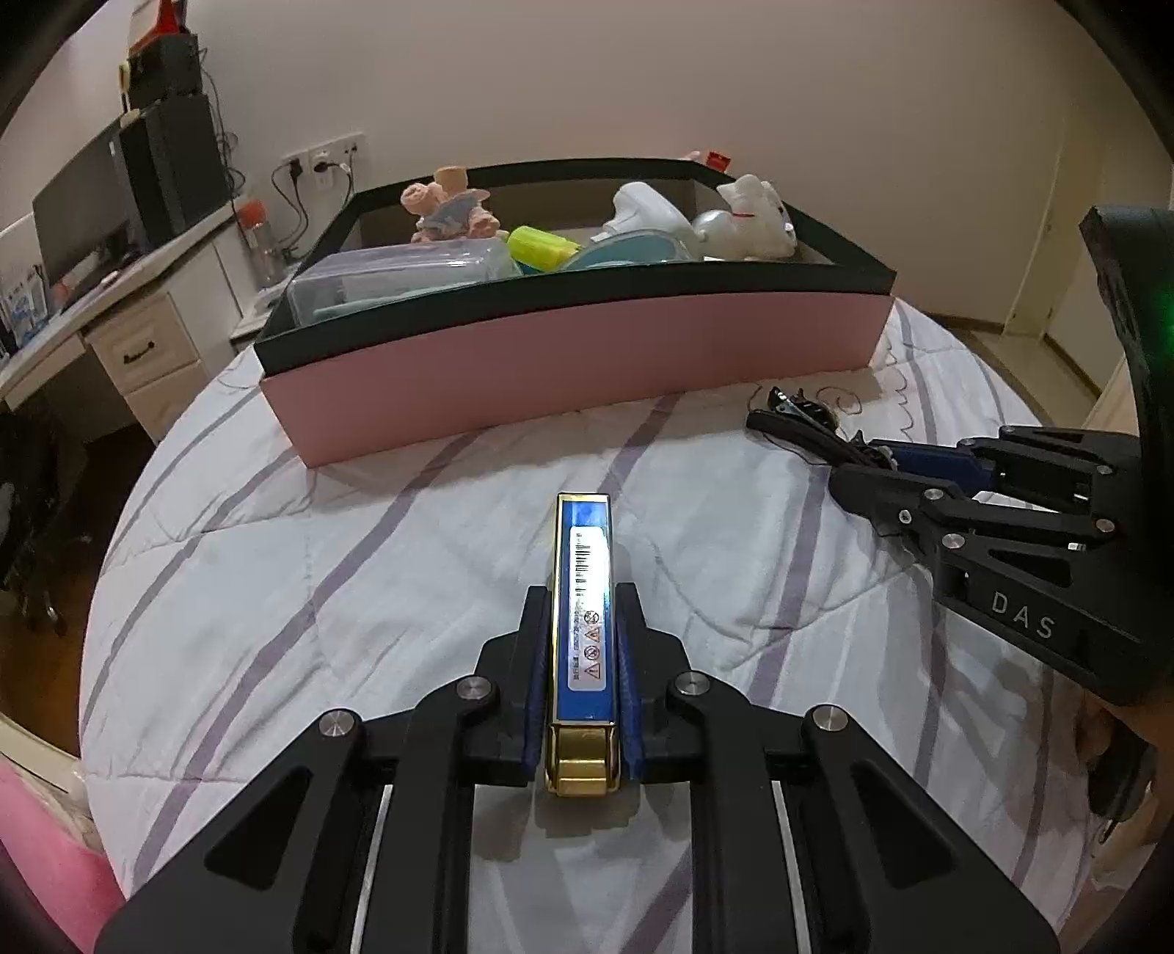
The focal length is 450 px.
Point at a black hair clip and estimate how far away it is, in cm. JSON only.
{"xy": [800, 426], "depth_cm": 16.1}
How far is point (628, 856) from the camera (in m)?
0.079
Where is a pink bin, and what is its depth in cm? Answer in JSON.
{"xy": [588, 368], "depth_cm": 16.6}
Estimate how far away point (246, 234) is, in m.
0.832
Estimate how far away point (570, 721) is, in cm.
9.1
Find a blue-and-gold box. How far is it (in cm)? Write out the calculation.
Position in the image: (584, 624)
Edge pixels: (553, 644), (615, 644)
Span in the image = 615 - 553 = 62 px
Real span ≈ 1.5 cm
Depth = focal length * real span / span in the image = 450 * 1.5 / 62 = 10.9 cm
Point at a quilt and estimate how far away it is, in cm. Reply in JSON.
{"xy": [309, 588], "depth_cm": 12.5}
